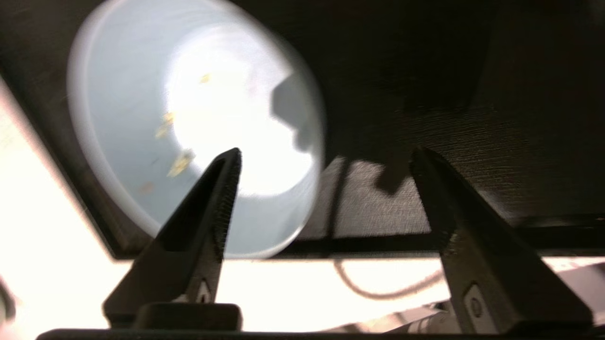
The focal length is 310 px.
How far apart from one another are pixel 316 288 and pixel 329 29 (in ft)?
0.54

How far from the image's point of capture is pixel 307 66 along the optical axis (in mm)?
155

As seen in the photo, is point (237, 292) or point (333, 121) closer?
point (333, 121)

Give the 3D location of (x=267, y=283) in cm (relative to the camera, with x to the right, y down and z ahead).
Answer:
(-2.7, 8.4, 23.0)

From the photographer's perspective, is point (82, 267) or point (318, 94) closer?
point (318, 94)

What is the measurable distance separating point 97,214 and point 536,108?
308mm

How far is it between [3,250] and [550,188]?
1.857ft

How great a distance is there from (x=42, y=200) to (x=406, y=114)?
0.35 m

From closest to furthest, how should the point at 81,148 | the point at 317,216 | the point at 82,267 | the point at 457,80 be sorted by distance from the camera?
the point at 457,80
the point at 317,216
the point at 81,148
the point at 82,267

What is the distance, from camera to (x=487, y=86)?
13.3 centimetres

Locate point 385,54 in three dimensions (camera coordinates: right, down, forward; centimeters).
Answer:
(3.9, -5.5, 14.1)

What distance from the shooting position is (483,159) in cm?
14.6

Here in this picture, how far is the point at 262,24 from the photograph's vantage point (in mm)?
153

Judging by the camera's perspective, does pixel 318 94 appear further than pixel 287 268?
No

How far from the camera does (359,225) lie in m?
0.18

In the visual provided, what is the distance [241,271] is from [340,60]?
0.17 meters

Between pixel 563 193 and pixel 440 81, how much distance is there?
78mm

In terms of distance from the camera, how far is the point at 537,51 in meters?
0.12

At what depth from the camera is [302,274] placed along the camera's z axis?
214 millimetres

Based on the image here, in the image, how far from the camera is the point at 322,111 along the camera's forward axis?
16.3 centimetres

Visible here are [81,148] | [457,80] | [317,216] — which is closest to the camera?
[457,80]

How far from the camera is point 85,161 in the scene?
0.792 feet

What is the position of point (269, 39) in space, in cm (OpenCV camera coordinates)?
(-1.8, -6.8, 15.5)
